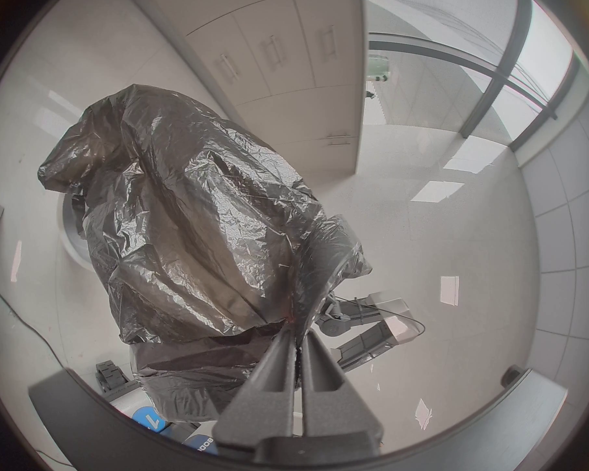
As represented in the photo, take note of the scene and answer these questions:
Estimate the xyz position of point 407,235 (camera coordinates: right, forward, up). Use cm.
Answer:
(85.9, 113.5, 0.3)

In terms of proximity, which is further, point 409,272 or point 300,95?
point 409,272

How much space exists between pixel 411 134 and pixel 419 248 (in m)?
1.12

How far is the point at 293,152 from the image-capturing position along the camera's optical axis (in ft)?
3.84

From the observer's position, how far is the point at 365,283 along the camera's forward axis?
1144mm

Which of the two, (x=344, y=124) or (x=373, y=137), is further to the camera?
(x=373, y=137)

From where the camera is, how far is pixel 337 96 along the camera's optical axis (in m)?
0.68

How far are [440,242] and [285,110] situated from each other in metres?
1.42

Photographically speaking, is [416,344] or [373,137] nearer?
[416,344]

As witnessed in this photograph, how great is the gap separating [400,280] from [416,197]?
0.69m

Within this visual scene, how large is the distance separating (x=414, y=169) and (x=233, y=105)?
57.60 inches

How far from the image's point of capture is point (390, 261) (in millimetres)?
1128

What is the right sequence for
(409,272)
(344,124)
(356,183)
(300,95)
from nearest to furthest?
(300,95)
(344,124)
(409,272)
(356,183)

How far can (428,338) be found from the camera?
91.8cm

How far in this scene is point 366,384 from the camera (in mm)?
954

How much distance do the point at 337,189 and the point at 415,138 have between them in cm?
99.6

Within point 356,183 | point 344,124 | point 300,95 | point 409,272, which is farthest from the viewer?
point 356,183

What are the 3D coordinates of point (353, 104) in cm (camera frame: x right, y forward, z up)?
(30.2, 71.0, 67.7)

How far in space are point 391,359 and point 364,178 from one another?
1.45 m

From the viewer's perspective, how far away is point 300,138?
1.02 meters

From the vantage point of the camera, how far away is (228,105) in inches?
31.05

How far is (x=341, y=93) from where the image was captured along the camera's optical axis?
0.66 metres

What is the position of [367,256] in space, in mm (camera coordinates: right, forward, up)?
(544, 1180, -151)
